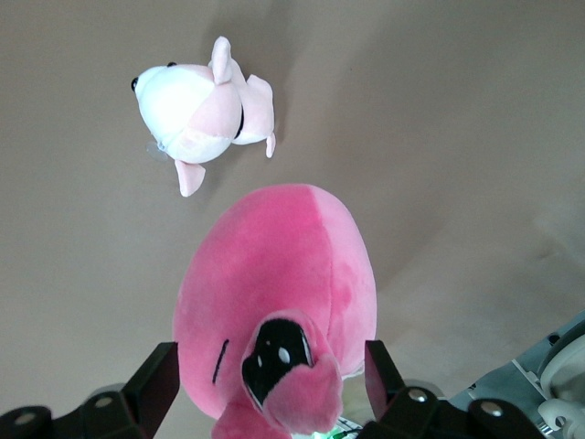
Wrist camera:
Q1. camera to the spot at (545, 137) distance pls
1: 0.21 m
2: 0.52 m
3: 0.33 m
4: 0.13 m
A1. 2

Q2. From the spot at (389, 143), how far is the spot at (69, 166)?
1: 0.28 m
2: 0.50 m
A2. 2

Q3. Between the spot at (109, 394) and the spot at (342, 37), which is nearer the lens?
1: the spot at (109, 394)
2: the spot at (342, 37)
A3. 1

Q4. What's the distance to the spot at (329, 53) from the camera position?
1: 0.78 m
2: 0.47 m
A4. 2

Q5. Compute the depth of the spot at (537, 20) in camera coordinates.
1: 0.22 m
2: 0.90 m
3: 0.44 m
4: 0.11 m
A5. 3

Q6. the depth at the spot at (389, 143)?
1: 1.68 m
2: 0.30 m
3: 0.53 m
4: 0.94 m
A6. 3

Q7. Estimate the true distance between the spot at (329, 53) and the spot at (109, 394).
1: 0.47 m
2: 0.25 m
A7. 1

